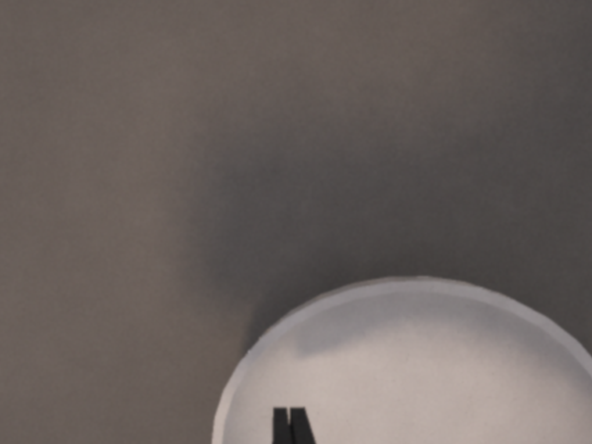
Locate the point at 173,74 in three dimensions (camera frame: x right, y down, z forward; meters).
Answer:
(-0.038, -0.046, 0.151)

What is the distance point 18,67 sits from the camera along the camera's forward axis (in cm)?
15.2

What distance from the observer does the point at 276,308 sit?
0.168m

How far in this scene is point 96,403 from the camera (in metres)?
0.180

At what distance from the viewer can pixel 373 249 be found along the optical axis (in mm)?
162

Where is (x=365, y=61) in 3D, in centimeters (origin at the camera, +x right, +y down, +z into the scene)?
(2.0, -4.7, 14.9)

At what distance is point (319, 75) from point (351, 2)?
21 millimetres

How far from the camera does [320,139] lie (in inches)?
6.09

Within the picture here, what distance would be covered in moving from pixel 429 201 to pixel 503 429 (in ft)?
0.262

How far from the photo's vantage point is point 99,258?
0.546 feet

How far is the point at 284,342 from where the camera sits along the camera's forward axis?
15.3cm

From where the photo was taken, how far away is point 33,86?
6.05 inches

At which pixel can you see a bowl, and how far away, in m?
[431, 430], 0.172 m
